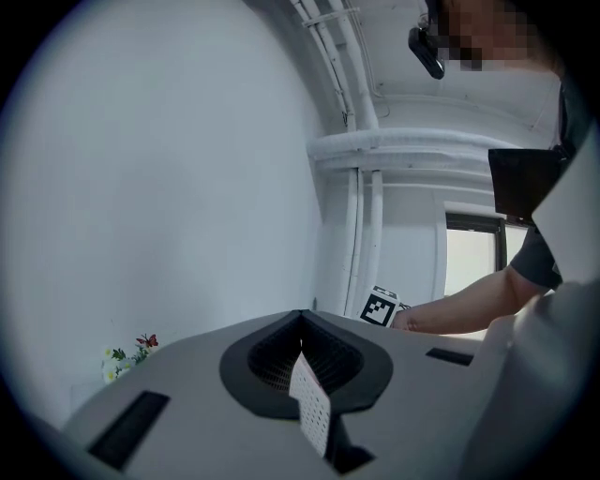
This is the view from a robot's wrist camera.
**Need to know if the point at <187, 298> is further from the camera than the point at <375, 215>.
[A] No
[B] Yes**
[A]

